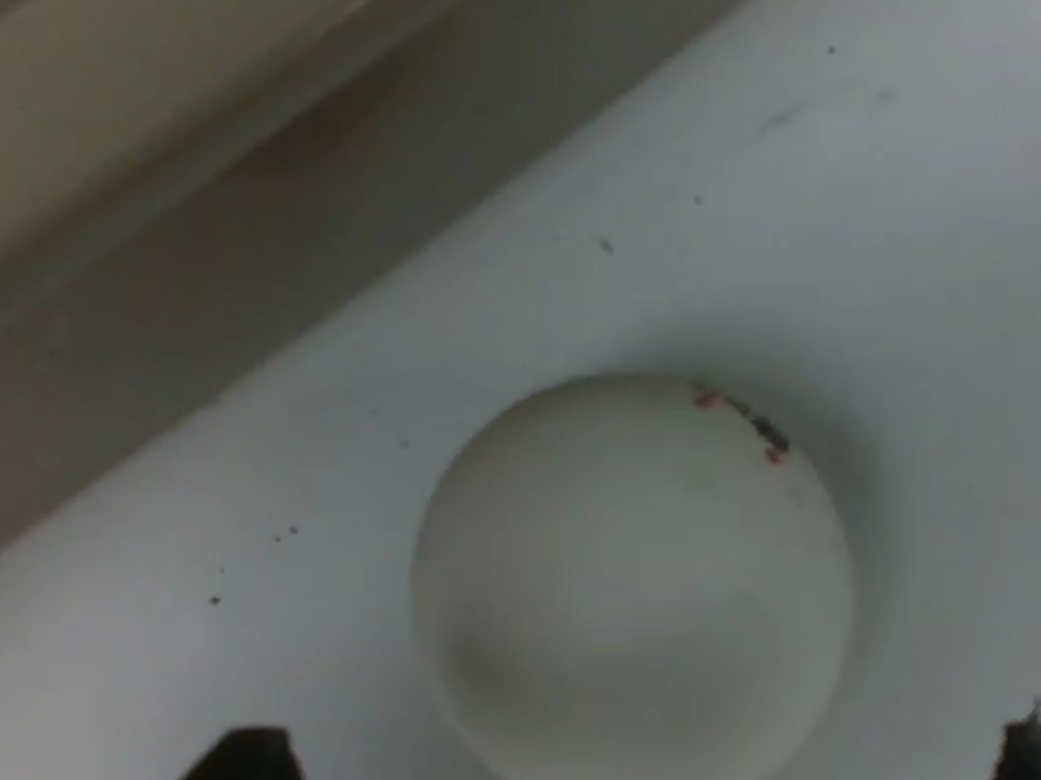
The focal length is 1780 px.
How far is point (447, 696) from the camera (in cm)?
15.8
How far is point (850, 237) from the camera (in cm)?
20.0
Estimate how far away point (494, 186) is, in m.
0.200
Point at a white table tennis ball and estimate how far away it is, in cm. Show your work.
Position in the image: (629, 553)
Edge pixels: (413, 598), (852, 598)
Size in the image = 852 - 413 = 439 px
Real size: about 3.8 cm
Distance = focal length * real size / size in the image = 1780 * 3.8 / 439 = 15.4 cm
